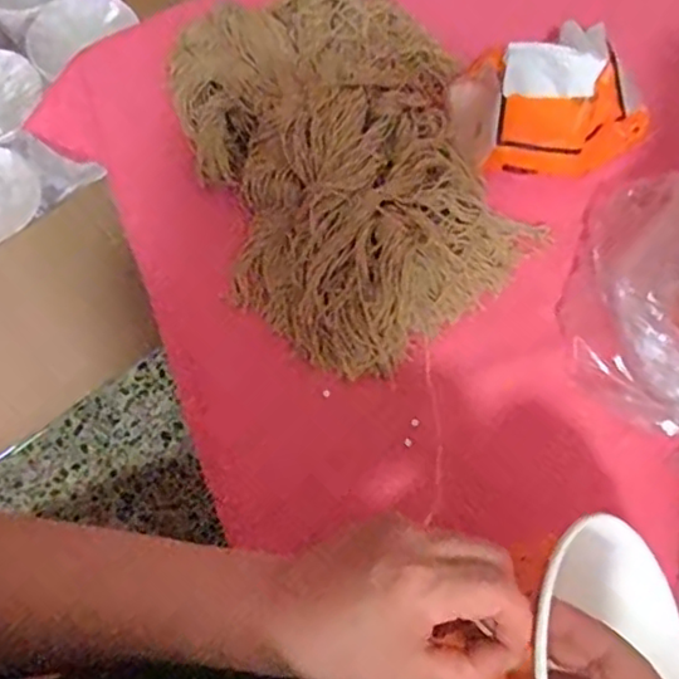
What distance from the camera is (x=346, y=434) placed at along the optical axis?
0.560 metres

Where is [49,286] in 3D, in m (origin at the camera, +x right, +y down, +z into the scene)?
(-0.362, -0.066, 0.913)

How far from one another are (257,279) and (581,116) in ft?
0.905

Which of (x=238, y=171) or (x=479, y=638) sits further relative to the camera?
(x=238, y=171)

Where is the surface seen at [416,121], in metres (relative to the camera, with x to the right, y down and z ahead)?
(0.058, -0.165, 0.558)

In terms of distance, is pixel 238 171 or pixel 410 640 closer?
pixel 410 640

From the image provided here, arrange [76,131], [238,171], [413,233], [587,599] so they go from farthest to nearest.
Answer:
[76,131] → [238,171] → [413,233] → [587,599]

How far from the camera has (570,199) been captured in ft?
1.962

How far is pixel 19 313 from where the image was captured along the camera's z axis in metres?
0.915

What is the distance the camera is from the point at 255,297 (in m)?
0.576

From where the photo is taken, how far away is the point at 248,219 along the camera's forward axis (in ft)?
1.920

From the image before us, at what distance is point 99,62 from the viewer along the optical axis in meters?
0.670

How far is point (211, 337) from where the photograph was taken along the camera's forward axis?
1.941 ft

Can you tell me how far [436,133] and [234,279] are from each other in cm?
19.3

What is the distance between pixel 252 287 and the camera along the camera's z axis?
0.578 m

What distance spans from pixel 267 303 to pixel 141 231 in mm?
143

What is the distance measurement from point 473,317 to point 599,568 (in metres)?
0.218

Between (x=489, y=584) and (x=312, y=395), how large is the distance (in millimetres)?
282

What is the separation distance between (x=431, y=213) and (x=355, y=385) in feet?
0.464

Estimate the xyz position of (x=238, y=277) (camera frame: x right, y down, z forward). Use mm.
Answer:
(-81, -49, 583)

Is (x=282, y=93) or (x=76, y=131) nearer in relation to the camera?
(x=282, y=93)

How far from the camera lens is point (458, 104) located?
0.625 metres

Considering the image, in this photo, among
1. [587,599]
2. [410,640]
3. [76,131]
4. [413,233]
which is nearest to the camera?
[410,640]
